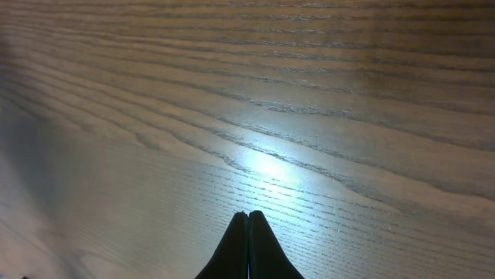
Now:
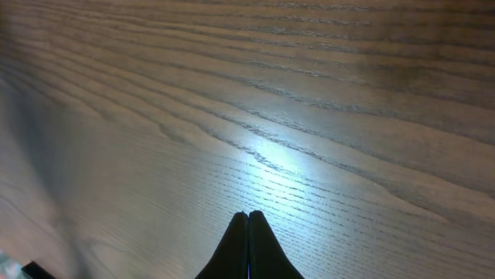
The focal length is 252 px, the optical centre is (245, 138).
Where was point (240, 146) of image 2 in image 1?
[210, 151]
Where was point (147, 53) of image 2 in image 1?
[119, 66]
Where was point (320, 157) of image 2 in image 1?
[283, 158]
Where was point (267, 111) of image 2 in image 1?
[231, 116]
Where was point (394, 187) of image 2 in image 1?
[351, 182]
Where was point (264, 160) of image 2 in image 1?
[233, 163]
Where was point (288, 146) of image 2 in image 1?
[253, 148]
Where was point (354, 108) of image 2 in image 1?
[308, 110]
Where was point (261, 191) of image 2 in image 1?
[233, 192]
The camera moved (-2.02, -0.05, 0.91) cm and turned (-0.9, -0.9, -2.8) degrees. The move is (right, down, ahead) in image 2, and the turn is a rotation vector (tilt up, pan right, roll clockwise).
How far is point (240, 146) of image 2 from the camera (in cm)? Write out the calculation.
Same point in image 1: (210, 151)
Lens distortion: small
Corrected for the turn = (210, 151) rotated by (0.9, 0.9, 2.8) degrees = (214, 145)
Shift in x = 214 - 240 = -26 px
Pixels from centre = 214 - 245 = -31 px
Depth = (focal length * move right - pixels from centre * move ahead) / shift = (252 * (-2.02) - (-31) * 0.91) / (-26) = (-509.04 - (-28.21)) / (-26) = -480.83 / (-26) = 18.5 cm
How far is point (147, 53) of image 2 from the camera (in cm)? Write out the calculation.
Same point in image 1: (119, 66)
Lens distortion: small
Corrected for the turn = (119, 66) rotated by (0.9, 0.9, 2.8) degrees = (127, 56)
Shift in x = 127 - 147 = -20 px
Pixels from centre = 127 - 245 = -118 px
Depth = (focal length * move right - pixels from centre * move ahead) / shift = (252 * (-2.02) - (-118) * 0.91) / (-20) = (-509.04 - (-107.38)) / (-20) = -401.66 / (-20) = 20.1 cm
